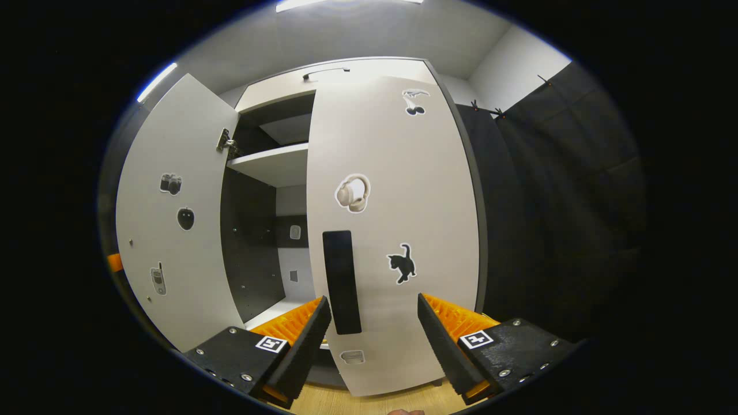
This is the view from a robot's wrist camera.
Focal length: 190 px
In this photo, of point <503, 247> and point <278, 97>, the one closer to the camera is point <278, 97>.
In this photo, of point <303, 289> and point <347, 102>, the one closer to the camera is point <347, 102>.
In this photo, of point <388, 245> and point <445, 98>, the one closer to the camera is point <388, 245>.
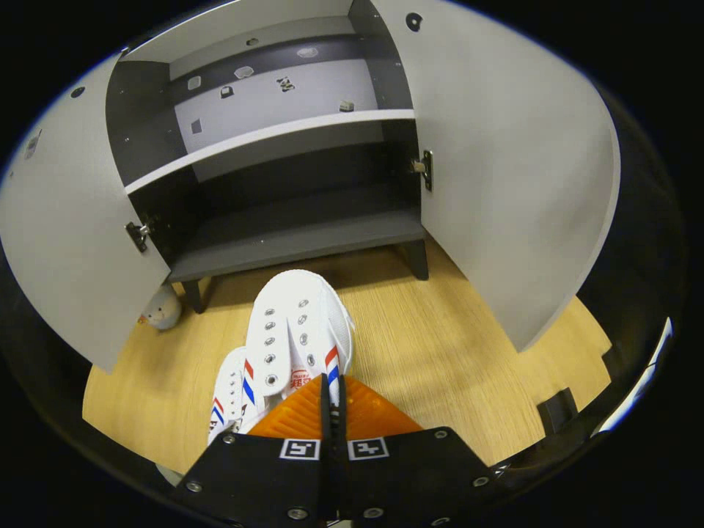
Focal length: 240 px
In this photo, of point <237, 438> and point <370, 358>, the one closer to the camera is point <237, 438>.
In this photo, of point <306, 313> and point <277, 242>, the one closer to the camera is point <306, 313>.
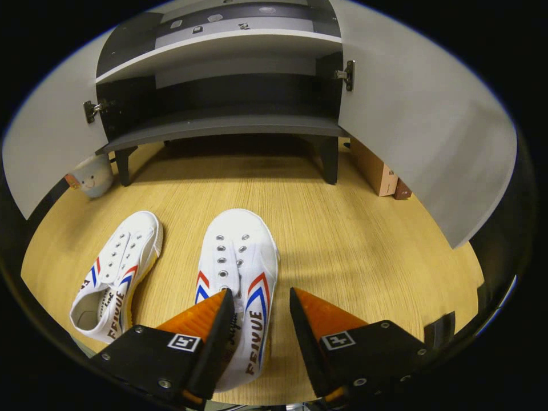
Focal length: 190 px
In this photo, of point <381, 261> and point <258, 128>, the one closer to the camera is point <381, 261>.
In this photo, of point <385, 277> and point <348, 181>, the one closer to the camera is point <385, 277>.
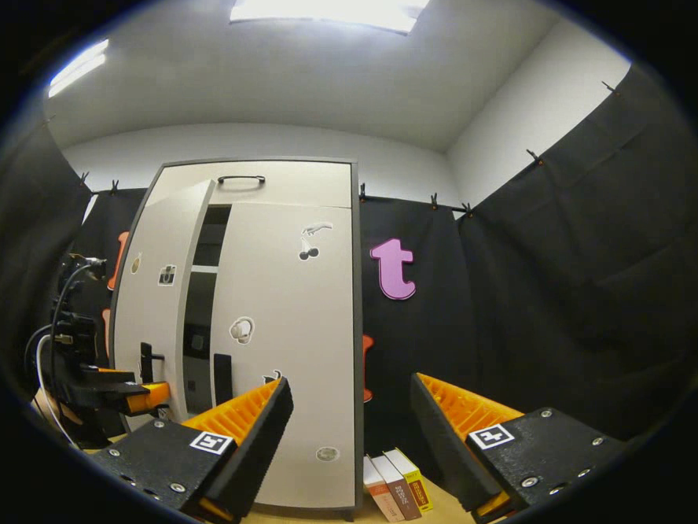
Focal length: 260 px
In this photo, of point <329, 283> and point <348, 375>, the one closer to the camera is point <348, 375>.
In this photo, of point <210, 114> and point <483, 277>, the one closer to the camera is point <483, 277>.
